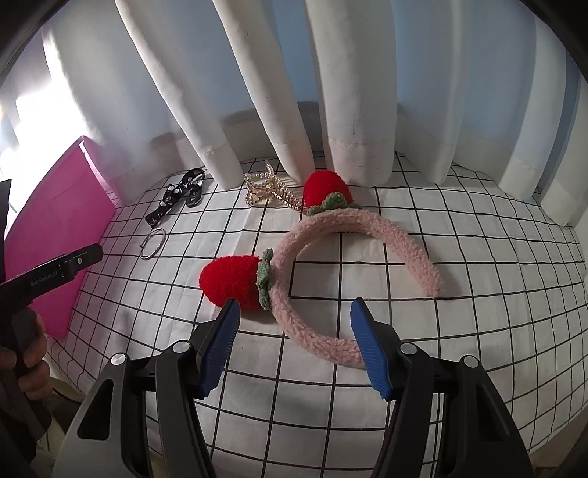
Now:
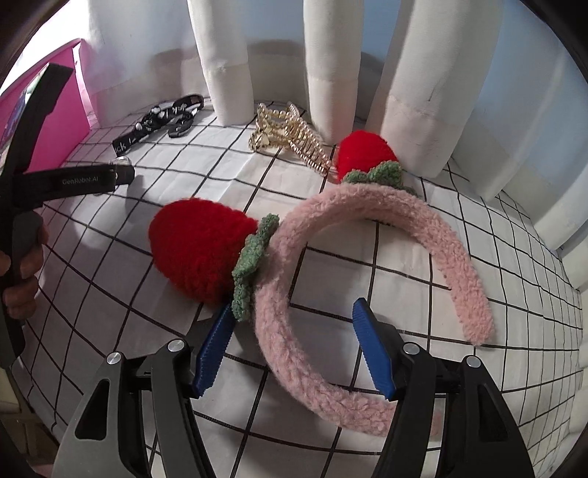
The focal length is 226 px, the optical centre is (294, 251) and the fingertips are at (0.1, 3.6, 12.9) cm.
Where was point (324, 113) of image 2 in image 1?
[290, 164]
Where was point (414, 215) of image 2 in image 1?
[360, 221]
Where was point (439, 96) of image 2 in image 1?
[359, 126]
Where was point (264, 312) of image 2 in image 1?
[274, 300]
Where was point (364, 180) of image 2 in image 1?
[319, 211]
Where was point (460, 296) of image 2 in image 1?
[409, 265]
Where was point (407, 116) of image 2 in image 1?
[344, 149]
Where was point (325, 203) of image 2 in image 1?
[297, 233]
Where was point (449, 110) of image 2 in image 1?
[373, 132]
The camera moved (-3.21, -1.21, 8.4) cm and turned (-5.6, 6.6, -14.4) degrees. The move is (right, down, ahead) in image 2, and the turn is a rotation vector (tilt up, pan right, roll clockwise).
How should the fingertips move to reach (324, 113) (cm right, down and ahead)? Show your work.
Match in image 1: (290, 164)
Lens distortion: too large to triangulate
Estimated depth ≈ 17.4 cm
Right of the camera ≈ 2.7 cm
Down from the camera ≈ -12.3 cm
Offset = (right, down, depth) - fingertips = (2.7, -12.3, 17.4) - (0.1, 3.6, 12.9) = (2.6, -15.9, 4.5) cm
Between the fingers? no
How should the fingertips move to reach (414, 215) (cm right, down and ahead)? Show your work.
Match in image 1: (360, 221)
Lens distortion: too large to triangulate
Estimated depth ≈ 13.4 cm
Right of the camera ≈ 8.0 cm
Down from the camera ≈ -2.4 cm
Offset = (right, down, depth) - fingertips = (8.0, -2.4, 13.4) - (0.1, 3.6, 12.9) = (7.9, -6.0, 0.5) cm
Between the fingers? no
